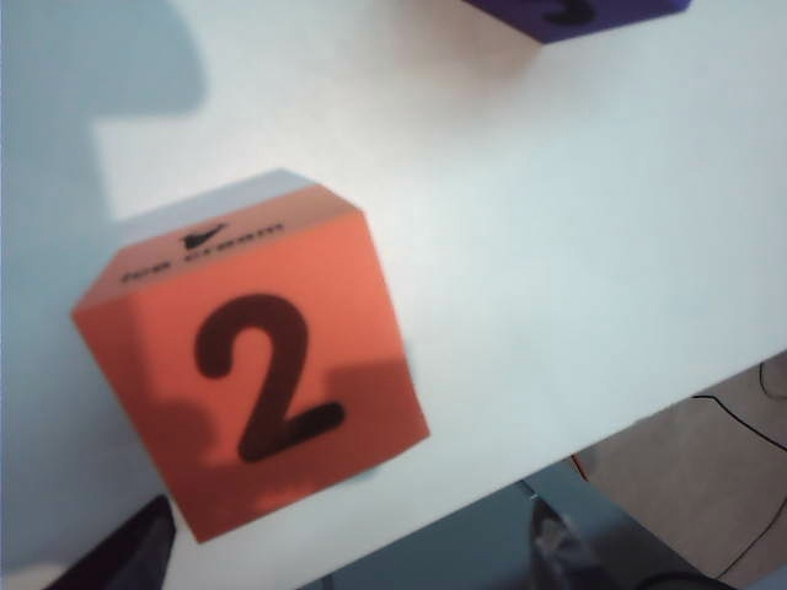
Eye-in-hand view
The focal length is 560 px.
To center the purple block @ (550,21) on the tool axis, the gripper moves 4.2cm right and 7.2cm up.
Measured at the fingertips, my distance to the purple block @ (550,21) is 11.6cm.
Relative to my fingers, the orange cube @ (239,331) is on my left.
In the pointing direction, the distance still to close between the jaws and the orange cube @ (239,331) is 1.7cm.
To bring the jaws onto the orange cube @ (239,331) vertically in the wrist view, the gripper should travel 2.7cm up.
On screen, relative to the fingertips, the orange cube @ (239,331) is higher.
